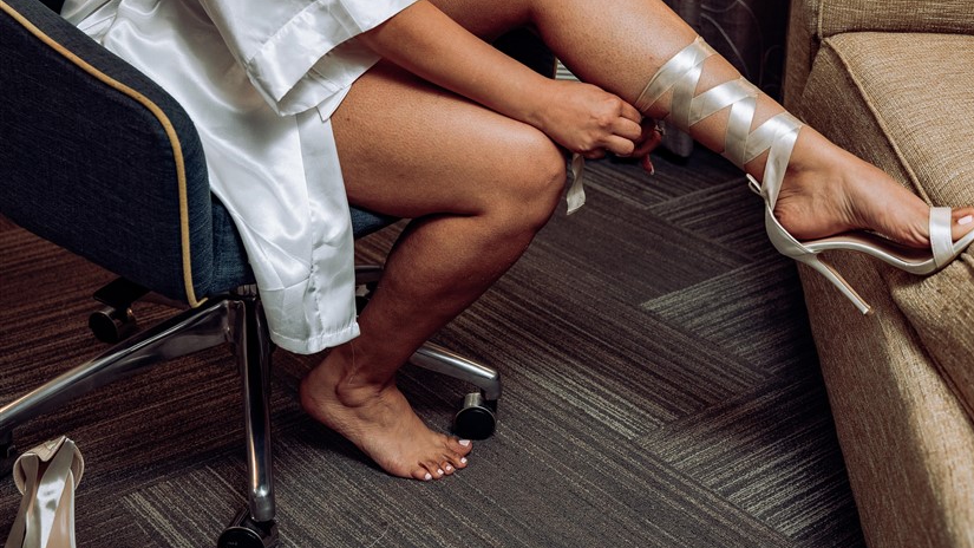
- What's your best estimate of how long the white high heel sandal at [777, 165] is? Reply in plain English.
- It's 0.34 m long.
- If I'm looking through this camera, how far away is the white high heel sandal at [777, 165]? Reply in plain English.
- About 1.69 m.
- depth of the chrome chair leg at [255, 405]
Reply in plain English.
- 1.77 m or so.
- Now find how far the chrome chair leg at [255, 405] is from the white high heel sandal at [777, 165]. Reply in plain English.
- Somewhere around 0.60 m.
